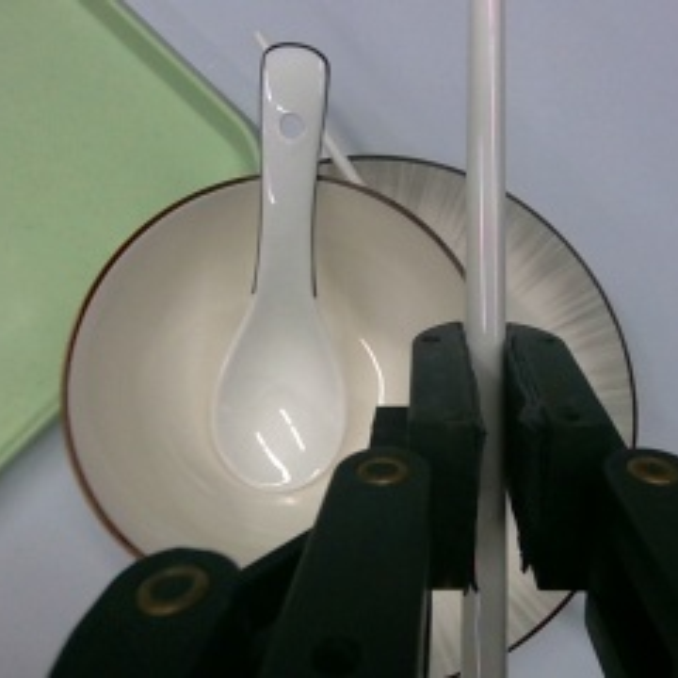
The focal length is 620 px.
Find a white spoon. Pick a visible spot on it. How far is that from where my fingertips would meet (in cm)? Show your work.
Where the fingertips would meet: at (479, 385), depth ≈ 11.2 cm
White spoon: at (278, 351), depth ≈ 19.6 cm
Forward = object depth - fingertip depth = 19.6 - 11.2 = 8.4 cm
Right of the fingertips ≈ -5.7 cm
Down from the fingertips ≈ -0.5 cm
Straight-line distance = √(forward² + right² + down²) = √(8.4² + (-5.7)² + (-0.5)²) = 10.2 cm
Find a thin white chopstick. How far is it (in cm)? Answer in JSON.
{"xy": [484, 170], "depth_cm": 9.4}
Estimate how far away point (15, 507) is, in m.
0.21
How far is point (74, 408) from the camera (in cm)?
15.8
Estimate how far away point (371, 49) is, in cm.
25.7
